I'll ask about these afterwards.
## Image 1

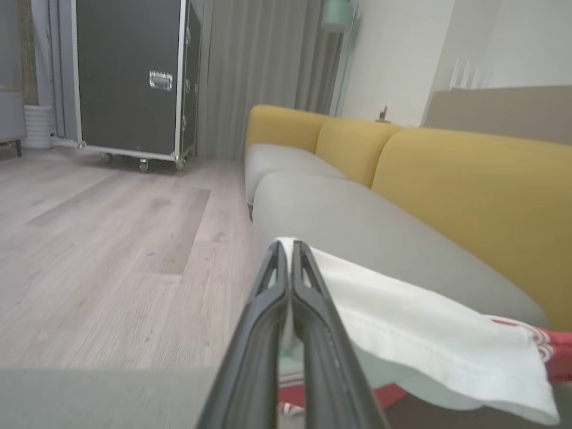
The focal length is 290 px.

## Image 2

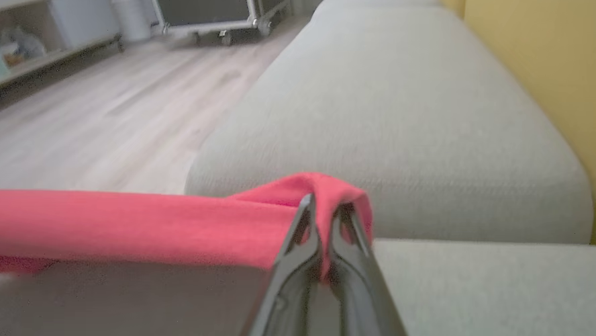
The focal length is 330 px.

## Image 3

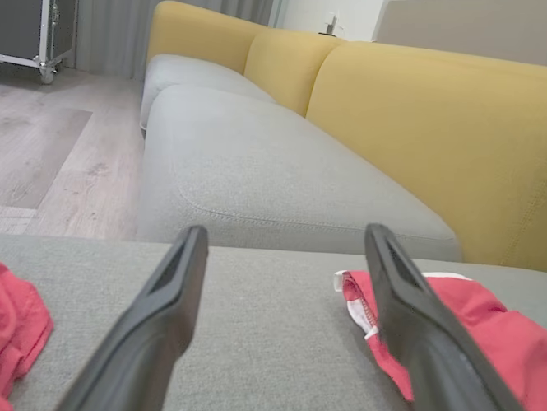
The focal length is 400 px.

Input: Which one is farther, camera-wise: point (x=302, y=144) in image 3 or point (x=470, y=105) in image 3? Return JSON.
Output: {"answer": "point (x=302, y=144) in image 3"}
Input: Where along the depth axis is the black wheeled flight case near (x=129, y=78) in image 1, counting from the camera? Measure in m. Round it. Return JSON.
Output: {"answer_m": 2.1}
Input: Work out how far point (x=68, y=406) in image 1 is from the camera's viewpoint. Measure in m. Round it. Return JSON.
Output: {"answer_m": 0.2}
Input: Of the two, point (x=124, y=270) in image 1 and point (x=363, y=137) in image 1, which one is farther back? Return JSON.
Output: {"answer": "point (x=363, y=137) in image 1"}
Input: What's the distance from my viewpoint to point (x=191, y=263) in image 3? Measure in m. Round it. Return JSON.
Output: {"answer_m": 0.1}
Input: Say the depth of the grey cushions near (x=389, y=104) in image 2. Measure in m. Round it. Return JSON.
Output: {"answer_m": 0.5}
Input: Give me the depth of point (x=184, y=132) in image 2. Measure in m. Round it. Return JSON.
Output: {"answer_m": 1.4}
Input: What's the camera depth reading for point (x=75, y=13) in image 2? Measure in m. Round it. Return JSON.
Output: {"answer_m": 2.3}
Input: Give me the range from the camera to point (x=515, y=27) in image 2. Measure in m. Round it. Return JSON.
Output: {"answer_m": 0.7}
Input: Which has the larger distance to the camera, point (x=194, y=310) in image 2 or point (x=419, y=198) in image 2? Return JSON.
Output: {"answer": "point (x=419, y=198) in image 2"}
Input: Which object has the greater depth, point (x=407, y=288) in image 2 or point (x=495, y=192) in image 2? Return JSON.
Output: {"answer": "point (x=495, y=192) in image 2"}
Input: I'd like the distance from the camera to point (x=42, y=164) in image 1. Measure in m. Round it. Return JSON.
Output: {"answer_m": 2.1}
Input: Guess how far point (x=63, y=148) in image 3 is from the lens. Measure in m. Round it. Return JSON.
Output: {"answer_m": 1.6}
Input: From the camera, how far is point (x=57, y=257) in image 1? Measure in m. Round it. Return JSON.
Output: {"answer_m": 1.0}
